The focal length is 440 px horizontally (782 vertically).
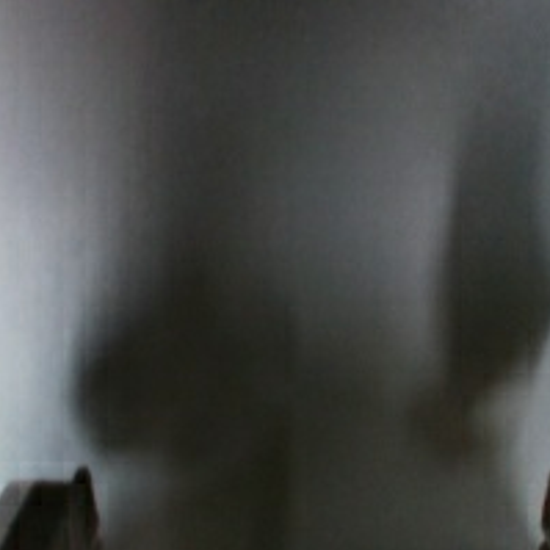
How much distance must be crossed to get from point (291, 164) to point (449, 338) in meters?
0.037

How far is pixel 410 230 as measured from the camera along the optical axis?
75 millimetres

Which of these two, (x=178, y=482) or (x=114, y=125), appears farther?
(x=178, y=482)

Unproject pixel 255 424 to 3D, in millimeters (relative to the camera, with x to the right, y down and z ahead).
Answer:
(-4, 17, 87)

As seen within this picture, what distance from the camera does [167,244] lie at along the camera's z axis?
74 millimetres

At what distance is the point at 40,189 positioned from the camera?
0.070 meters

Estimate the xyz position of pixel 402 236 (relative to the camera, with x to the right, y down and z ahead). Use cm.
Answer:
(2.2, -0.4, 7.5)

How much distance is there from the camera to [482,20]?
64mm

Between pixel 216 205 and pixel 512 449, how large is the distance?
0.070 meters

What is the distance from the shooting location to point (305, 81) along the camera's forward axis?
6.6cm

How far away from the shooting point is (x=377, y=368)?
84 millimetres

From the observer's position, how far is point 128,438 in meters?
0.087

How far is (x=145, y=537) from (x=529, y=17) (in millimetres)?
91

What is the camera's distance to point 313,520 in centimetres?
9.7

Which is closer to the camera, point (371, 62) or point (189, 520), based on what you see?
point (371, 62)

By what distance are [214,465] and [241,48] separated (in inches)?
1.92

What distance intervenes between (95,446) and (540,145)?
0.086 metres

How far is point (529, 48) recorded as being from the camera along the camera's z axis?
6.6 cm

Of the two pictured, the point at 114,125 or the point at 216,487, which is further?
the point at 216,487

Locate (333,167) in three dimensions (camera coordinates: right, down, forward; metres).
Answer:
(0.009, -0.010, 0.071)
